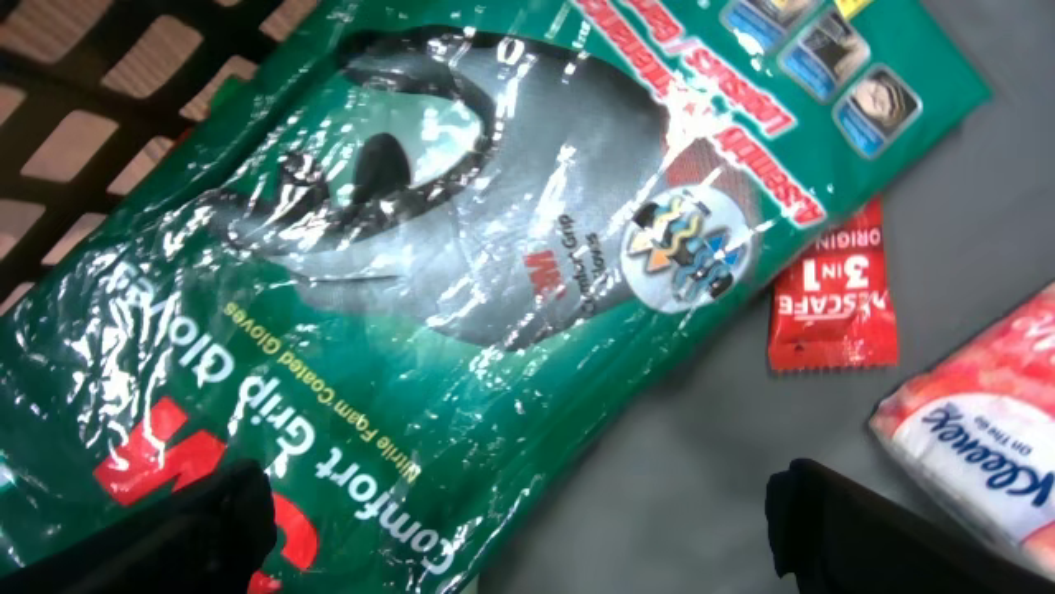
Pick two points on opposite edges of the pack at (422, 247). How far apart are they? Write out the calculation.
True span: about 12.9 cm
Opposite edges: (258, 71), (595, 433)
Span in pixels = sqrt((595 - 258)^2 + (433 - 71)^2) = 495 px
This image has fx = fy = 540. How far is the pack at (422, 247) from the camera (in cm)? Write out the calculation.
Depth = focal length * true span / span in pixels = 540 * 12.9 / 495 = 14.1 cm
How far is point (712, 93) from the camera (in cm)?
12.8
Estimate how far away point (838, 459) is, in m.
0.157
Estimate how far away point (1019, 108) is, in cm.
14.0
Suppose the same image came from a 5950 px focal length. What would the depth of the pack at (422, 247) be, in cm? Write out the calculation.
Depth = focal length * true span / span in pixels = 5950 * 12.9 / 495 = 155.1 cm
